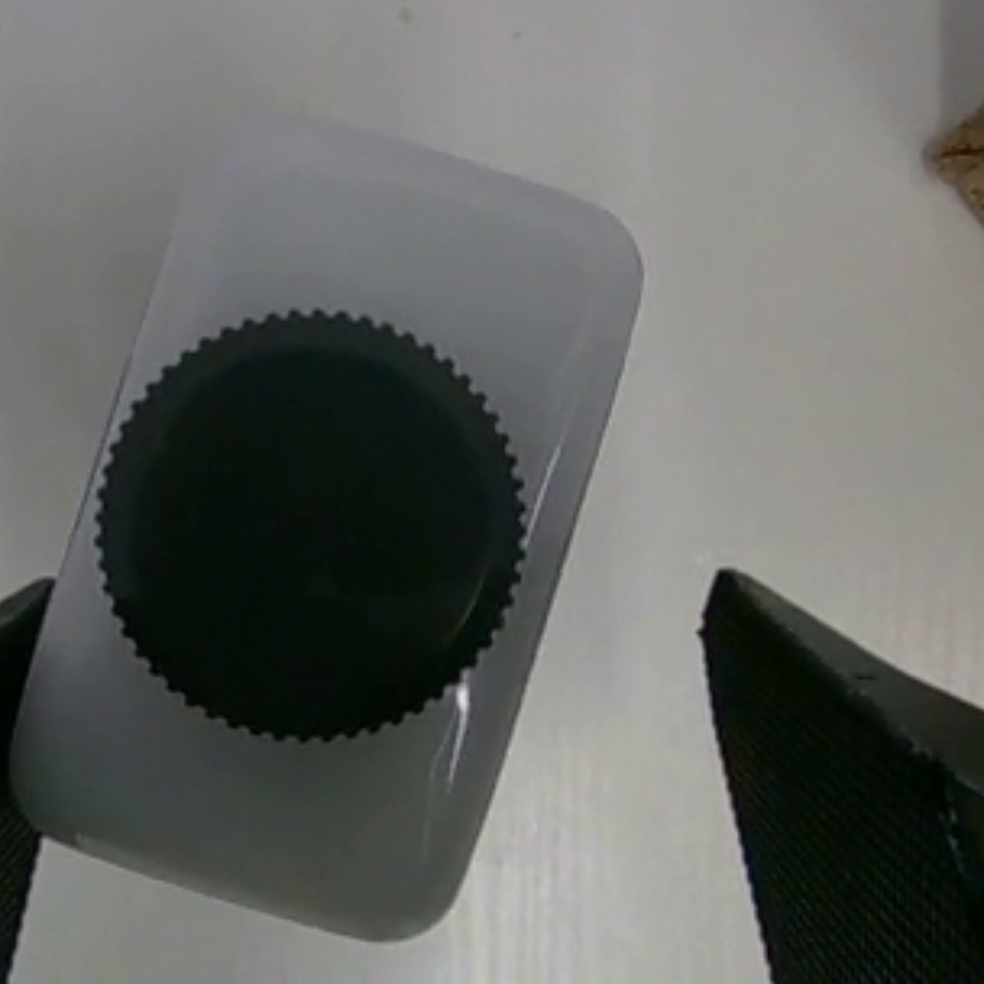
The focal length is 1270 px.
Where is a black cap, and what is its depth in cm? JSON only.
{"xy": [309, 522], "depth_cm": 9.7}
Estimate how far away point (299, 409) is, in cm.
9.8
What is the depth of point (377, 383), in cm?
9.8
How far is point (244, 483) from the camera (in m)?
0.10
